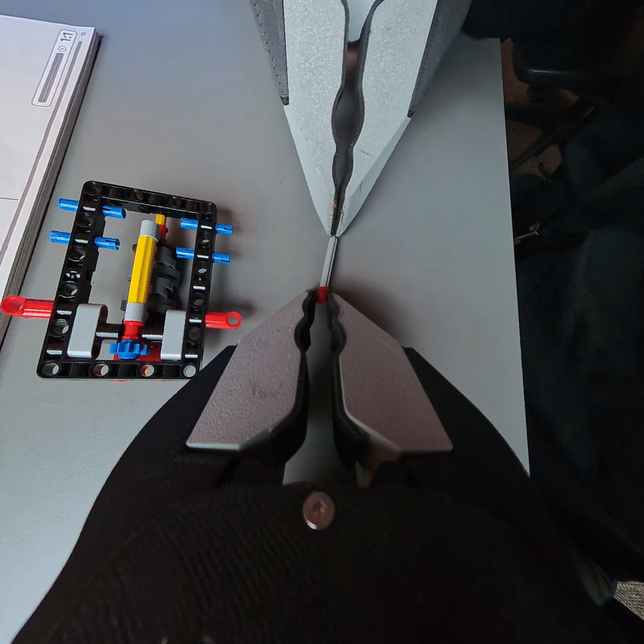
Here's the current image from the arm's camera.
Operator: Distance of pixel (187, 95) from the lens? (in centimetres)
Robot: ~17.8 centimetres
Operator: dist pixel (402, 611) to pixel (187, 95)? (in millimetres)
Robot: ~256 millimetres
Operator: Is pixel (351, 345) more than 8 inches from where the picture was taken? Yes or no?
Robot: no
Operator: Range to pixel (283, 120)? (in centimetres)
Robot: ~18.0 centimetres
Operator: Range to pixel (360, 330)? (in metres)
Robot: ~0.104 metres
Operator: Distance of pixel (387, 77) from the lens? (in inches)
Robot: ~4.6 inches
